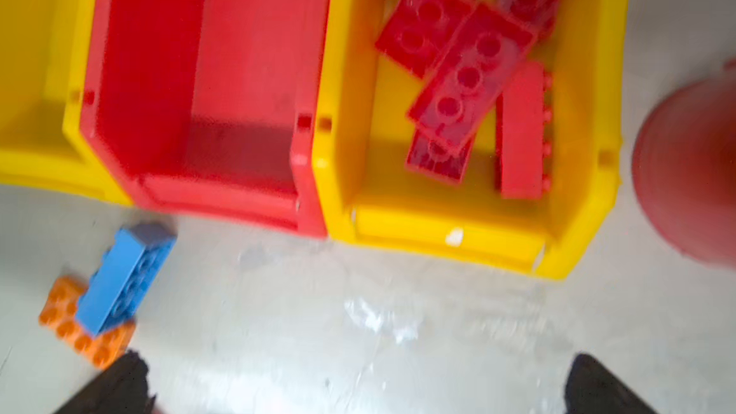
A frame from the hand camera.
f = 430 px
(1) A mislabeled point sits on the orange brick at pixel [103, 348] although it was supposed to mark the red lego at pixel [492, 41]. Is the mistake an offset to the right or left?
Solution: Left.
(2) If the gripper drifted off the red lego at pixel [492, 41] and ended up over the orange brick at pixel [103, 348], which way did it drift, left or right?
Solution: Left.
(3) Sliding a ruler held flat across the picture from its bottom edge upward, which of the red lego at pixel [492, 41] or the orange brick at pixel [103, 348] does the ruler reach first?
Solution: The orange brick.
